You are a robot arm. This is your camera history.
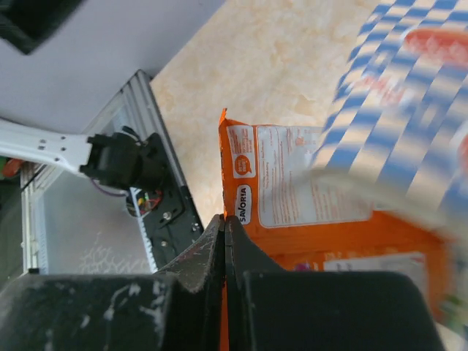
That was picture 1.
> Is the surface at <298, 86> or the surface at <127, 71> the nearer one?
the surface at <298, 86>
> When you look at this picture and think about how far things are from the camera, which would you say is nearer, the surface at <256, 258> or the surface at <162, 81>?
the surface at <256, 258>
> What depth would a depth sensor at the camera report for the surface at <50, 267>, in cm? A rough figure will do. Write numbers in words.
seventy-one centimetres
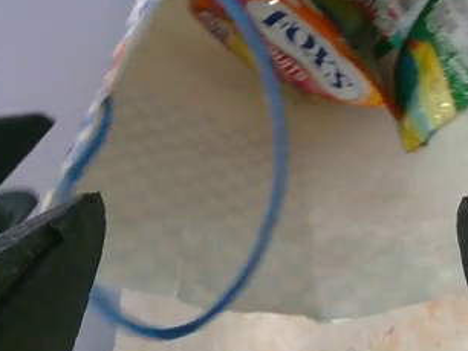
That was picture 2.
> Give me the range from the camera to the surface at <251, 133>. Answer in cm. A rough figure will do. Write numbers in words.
forty-four centimetres
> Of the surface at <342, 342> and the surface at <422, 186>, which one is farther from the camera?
the surface at <342, 342>
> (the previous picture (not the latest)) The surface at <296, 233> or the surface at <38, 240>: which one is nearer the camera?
the surface at <296, 233>
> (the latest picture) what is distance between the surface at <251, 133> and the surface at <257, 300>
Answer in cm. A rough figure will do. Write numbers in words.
sixteen centimetres
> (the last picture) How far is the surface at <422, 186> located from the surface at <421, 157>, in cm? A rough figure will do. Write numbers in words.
two centimetres
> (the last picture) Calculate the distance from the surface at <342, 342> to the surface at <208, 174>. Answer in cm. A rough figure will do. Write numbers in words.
sixteen centimetres
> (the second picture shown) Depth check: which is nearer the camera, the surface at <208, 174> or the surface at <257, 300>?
the surface at <257, 300>
